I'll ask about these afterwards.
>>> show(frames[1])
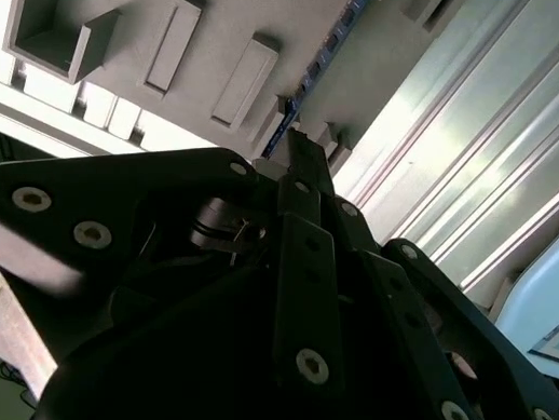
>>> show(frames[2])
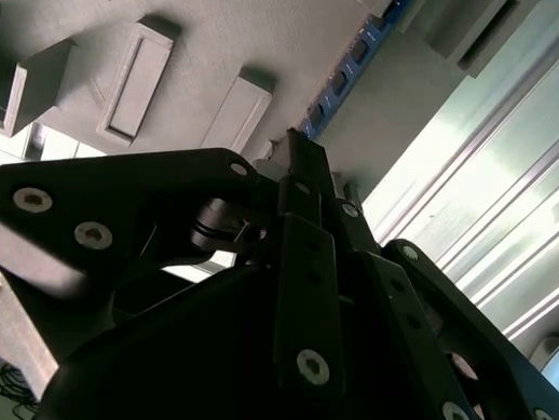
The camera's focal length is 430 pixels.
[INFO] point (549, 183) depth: 22.8 cm.
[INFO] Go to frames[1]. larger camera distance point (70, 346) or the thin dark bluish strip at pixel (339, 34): The thin dark bluish strip at pixel (339, 34).
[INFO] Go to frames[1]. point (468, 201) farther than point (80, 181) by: 22.0 cm.
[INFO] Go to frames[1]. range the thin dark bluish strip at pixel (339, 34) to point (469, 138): 11.8 cm.
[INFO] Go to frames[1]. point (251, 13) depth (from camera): 22.7 cm.
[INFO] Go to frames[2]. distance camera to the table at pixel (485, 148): 21.7 cm.
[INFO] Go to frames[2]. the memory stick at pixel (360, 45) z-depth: 17.0 cm.
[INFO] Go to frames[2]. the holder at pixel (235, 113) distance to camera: 19.2 cm.
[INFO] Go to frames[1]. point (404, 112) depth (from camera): 26.6 cm.
